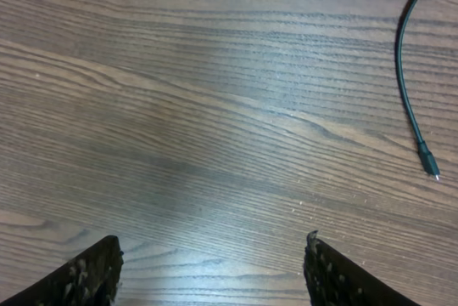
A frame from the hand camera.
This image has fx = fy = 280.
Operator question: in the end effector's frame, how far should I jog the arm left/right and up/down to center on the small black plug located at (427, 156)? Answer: right 20.4 cm, down 4.6 cm
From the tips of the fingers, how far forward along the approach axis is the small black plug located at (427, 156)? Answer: roughly 16.4 cm
